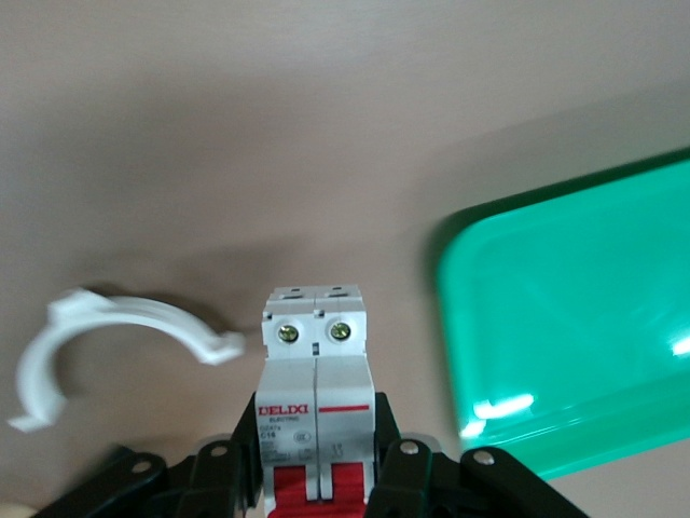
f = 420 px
From the lens, the circuit breaker @ (315, 398) is about 13 centimetres away.
From where the picture was taken, the spot at pixel (650, 119) is about 27 centimetres away.
Along the camera's viewing axis, the spot at pixel (500, 217) is 25 centimetres out.
In this image, the depth of the spot at pixel (47, 495) is roughly 32 centimetres.
